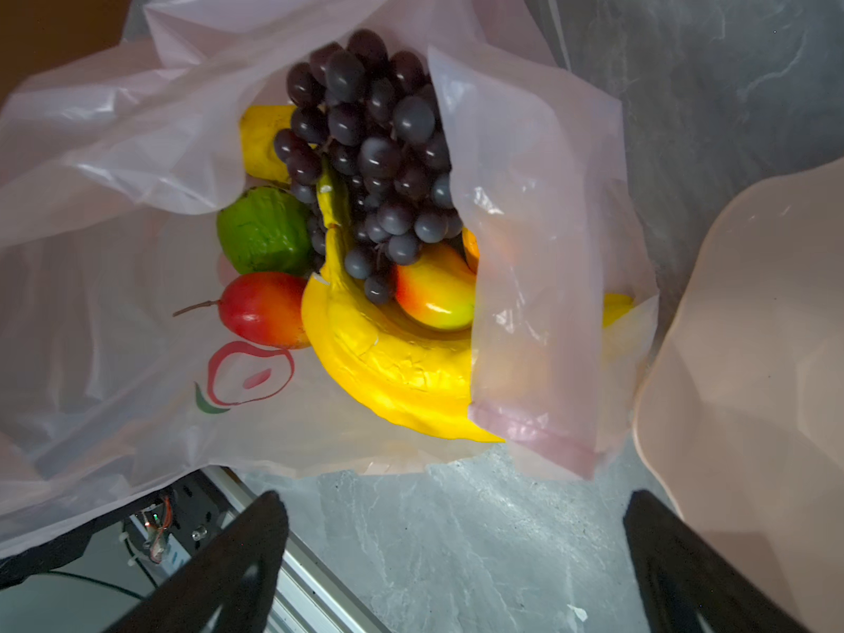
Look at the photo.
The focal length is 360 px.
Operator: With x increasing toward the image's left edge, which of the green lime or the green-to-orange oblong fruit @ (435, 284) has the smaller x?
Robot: the green-to-orange oblong fruit
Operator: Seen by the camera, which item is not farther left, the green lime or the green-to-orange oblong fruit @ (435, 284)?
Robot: the green-to-orange oblong fruit
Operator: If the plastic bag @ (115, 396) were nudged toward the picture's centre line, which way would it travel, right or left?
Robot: right
